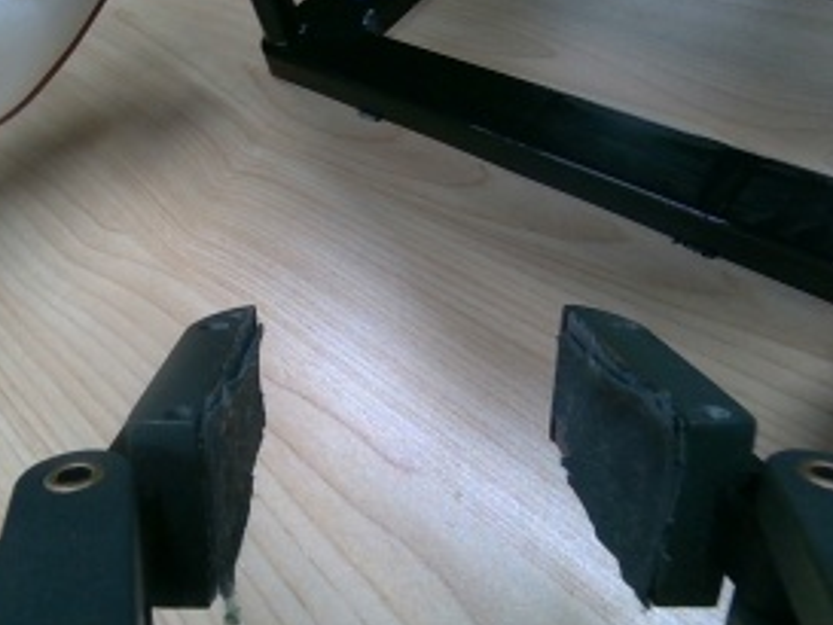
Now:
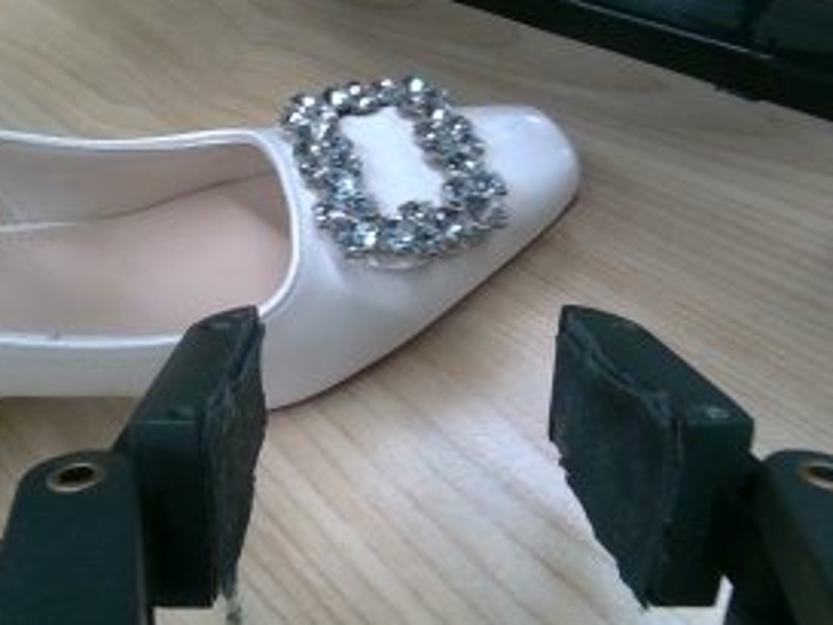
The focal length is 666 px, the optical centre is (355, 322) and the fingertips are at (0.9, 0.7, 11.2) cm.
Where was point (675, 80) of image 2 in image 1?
[635, 230]
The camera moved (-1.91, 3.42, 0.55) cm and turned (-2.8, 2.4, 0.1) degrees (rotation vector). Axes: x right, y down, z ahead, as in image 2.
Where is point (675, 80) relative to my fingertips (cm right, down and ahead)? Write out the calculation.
Match in image 1: (635, 230)
Lens distortion: small
Without the rotation = (635, 230) rotated by (2.8, -2.4, -0.1) degrees = (605, 198)
Disparity in y = 198 - 80 = 118 px
Pixels from centre = 198 - 322 = -124 px
Depth = (focal length * move down - pixels from centre * move ahead) / disparity = (666 * 3.42 - (-124) * 0.55) / 118 = (2277.72 - (-68.2)) / 118 = 2345.92 / 118 = 19.9 cm
Right of the camera ~ 9.7 cm
Down from the camera ~ -7.3 cm
From the fingertips = (right, down, depth) - fingertips = (9.7, -7.3, 19.9) - (0.9, 0.7, 11.2) = (8.8, -8.0, 8.7) cm
Between the fingers? no
